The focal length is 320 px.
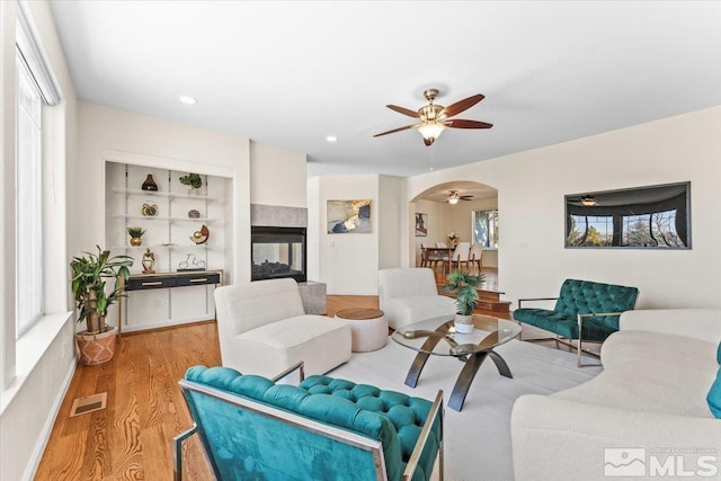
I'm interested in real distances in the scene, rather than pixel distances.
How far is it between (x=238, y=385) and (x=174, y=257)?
416 centimetres

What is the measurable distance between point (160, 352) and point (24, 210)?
1.88 metres

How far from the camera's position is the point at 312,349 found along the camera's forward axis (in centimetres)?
268

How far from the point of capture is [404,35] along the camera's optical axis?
2287mm

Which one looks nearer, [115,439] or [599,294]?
[115,439]

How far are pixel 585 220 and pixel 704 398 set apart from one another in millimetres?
3396

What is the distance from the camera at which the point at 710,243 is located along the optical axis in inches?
139

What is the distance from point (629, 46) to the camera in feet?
7.85

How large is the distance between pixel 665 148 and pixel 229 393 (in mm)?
5197

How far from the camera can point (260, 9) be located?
6.72 feet

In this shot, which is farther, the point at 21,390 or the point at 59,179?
the point at 59,179

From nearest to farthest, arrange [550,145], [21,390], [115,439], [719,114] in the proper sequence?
[21,390], [115,439], [719,114], [550,145]

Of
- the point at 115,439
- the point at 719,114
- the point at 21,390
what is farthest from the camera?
the point at 719,114

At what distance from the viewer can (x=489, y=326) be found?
119 inches

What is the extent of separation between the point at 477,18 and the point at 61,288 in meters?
3.87

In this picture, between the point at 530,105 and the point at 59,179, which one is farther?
the point at 530,105

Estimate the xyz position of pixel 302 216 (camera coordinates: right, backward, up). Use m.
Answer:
(-0.98, -5.42, 0.40)

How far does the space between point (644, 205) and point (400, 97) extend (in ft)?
11.2

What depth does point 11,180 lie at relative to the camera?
1505mm

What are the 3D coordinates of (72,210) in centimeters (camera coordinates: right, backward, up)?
(-283, -314, 30)

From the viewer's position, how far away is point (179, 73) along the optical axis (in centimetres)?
286

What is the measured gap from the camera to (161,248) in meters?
4.46

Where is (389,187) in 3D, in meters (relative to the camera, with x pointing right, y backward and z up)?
(0.66, -7.30, 1.21)
